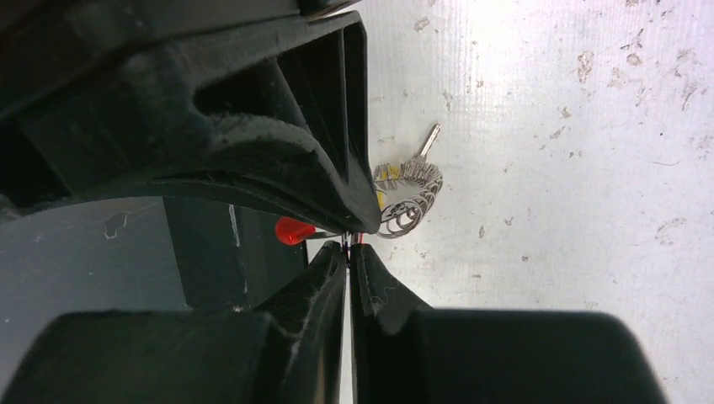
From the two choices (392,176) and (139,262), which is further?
(139,262)

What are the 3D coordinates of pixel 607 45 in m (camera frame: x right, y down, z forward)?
(0.182, -0.112, 0.260)

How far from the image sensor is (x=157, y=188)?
0.272ft

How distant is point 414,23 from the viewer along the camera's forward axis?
0.27 m

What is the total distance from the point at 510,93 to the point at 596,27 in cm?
7.1

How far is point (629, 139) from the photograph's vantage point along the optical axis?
0.28m

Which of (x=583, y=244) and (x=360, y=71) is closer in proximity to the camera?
(x=360, y=71)

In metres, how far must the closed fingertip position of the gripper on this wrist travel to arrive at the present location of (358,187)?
0.03

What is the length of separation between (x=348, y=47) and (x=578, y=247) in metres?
0.28

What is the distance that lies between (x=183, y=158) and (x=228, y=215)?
31.8 centimetres

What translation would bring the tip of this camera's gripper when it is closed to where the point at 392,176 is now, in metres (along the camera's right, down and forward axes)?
(0.035, -0.039, 0.161)

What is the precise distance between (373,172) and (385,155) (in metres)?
0.02

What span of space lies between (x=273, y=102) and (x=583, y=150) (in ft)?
0.95

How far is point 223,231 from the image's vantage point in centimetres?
35.1

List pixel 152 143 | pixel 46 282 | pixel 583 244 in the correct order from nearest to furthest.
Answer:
pixel 152 143 → pixel 583 244 → pixel 46 282

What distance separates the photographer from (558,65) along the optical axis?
10.55 inches

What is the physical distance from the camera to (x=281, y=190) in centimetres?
9.8

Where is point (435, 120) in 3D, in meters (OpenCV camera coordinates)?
(0.065, -0.064, 0.293)

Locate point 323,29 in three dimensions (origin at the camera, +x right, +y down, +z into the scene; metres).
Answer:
(-0.007, -0.040, 0.084)

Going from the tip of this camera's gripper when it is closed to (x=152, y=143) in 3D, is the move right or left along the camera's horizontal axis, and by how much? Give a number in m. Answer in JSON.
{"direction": "left", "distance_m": 0.019}

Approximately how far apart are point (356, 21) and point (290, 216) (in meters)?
0.07

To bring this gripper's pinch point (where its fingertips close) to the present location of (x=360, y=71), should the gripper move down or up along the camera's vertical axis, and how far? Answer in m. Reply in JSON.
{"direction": "up", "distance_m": 0.063}

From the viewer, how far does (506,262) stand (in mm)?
319

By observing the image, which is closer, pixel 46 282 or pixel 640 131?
pixel 640 131

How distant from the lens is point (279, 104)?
2.74 inches

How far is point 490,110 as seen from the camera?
0.933 ft

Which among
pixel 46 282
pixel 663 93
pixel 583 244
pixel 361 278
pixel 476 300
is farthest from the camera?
pixel 46 282
